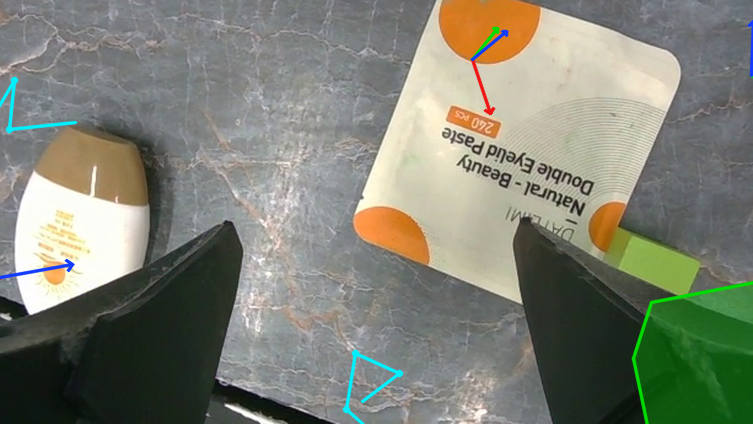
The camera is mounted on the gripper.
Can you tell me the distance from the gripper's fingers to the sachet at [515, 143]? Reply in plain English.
88 millimeters from the fingertips.

